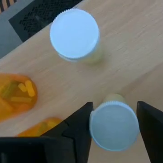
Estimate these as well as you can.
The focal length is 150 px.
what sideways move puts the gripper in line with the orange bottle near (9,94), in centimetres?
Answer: I'd say 7.9 cm left.
